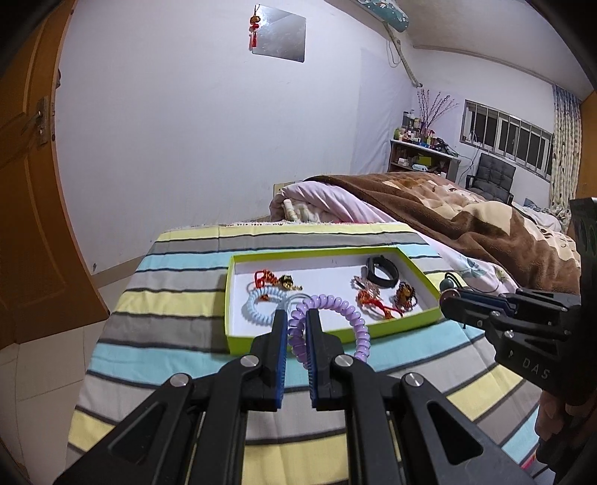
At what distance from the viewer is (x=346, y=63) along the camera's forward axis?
4.239ft

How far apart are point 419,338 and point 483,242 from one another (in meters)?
0.556

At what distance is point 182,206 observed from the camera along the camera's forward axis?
1164 millimetres

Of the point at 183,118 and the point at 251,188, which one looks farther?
the point at 251,188

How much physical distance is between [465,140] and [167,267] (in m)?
2.849

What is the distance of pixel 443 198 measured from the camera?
100.1cm

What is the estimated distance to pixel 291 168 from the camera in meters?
1.506

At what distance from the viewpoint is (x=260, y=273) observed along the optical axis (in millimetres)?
331

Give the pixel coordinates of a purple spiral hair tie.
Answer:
(338, 309)

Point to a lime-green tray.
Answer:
(335,335)

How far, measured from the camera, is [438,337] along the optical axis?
246 millimetres

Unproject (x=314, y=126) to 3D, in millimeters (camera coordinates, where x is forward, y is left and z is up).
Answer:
(1450, -140, 930)

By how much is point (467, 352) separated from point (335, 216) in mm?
543

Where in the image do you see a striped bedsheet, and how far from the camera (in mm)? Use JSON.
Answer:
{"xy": [168, 298], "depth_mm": 282}

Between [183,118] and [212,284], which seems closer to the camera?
[212,284]

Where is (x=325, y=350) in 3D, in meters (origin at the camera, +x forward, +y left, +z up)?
(0.087, -0.012, -0.038)

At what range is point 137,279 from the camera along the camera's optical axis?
1.006 ft

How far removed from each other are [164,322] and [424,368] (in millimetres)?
318

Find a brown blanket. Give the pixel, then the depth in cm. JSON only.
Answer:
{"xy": [466, 227], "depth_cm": 62.0}

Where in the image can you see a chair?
(492, 178)

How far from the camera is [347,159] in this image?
71.49 inches

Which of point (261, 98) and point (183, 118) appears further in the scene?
point (261, 98)
